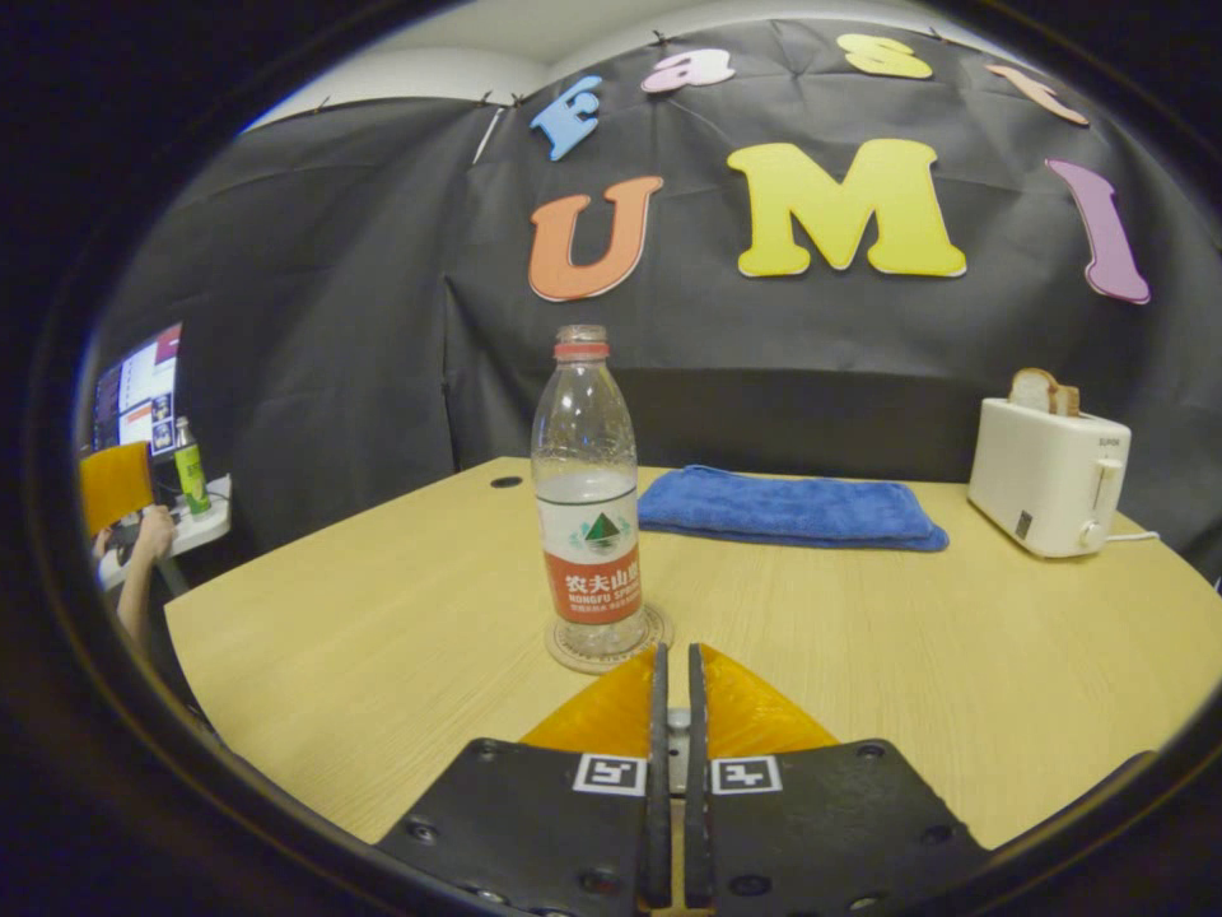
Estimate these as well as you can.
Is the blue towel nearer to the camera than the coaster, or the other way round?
Should be the coaster.
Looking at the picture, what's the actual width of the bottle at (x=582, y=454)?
My estimate is 57 millimetres.
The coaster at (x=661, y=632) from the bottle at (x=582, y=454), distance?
Approximately 163 millimetres.
